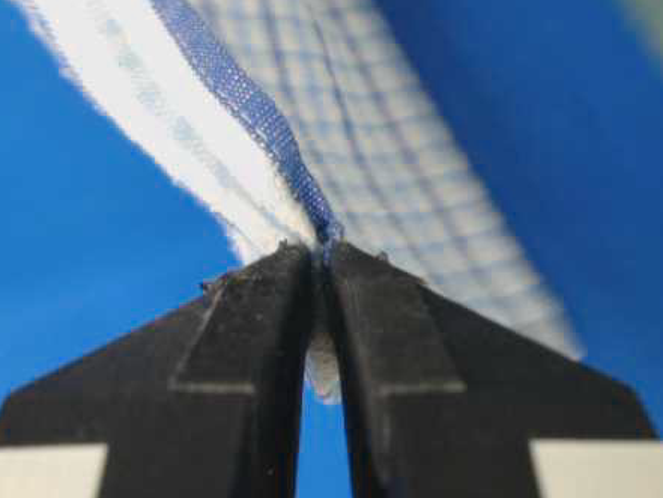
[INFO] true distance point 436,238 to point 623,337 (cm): 8.2
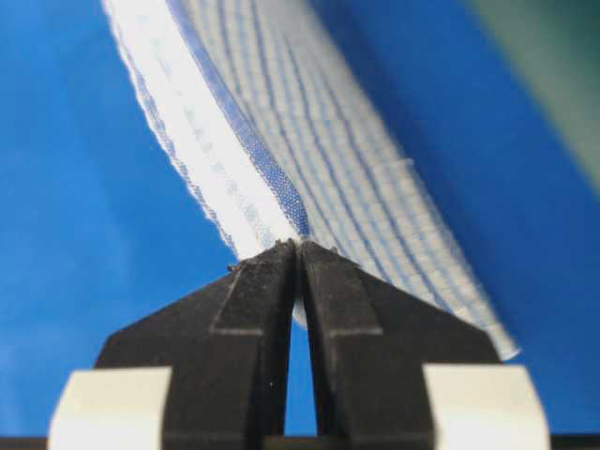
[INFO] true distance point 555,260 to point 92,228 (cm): 29.8
